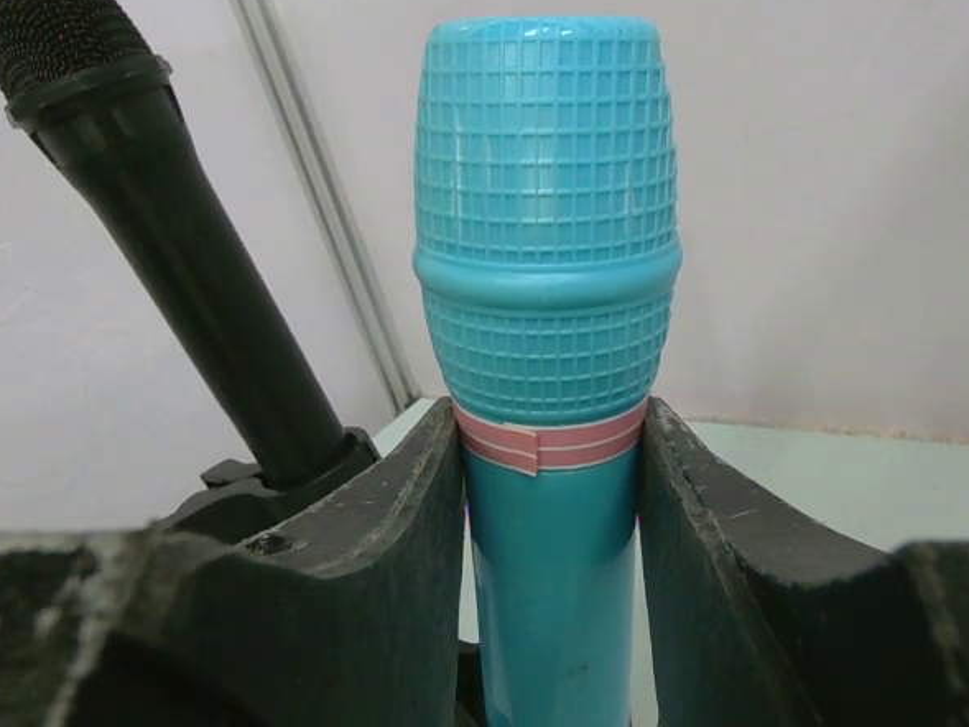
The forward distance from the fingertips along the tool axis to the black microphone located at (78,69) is 11.5 centimeters.
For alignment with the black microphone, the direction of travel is left.
